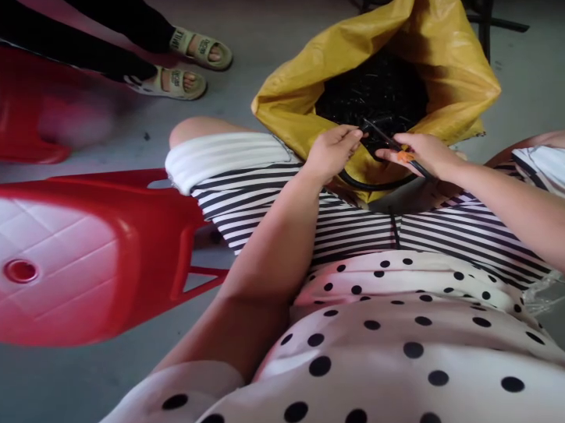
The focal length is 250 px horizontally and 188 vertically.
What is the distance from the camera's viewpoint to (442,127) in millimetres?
360

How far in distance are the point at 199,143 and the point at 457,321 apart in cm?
41.0

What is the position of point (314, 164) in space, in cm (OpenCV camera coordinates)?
(4.2, -8.5, 34.5)

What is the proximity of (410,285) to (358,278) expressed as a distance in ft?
0.195

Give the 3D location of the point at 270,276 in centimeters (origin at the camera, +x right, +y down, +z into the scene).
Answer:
(-0.9, 9.9, 32.6)

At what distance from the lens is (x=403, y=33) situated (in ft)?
1.521

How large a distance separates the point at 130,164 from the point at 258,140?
76.3 cm

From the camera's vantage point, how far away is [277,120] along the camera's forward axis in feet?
1.487

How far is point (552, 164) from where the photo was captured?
209mm

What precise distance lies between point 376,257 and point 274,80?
41.9 centimetres

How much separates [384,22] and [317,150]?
378 mm

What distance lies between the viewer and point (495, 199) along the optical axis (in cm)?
23.3

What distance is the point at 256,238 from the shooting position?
338 mm

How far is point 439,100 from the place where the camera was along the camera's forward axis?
0.472 meters

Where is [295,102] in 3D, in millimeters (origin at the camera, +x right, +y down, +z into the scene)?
(22, -289, 497)

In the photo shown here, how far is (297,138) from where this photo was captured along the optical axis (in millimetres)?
462

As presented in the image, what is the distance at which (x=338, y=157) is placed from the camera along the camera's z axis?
1.106ft

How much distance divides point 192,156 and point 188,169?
0.026 metres
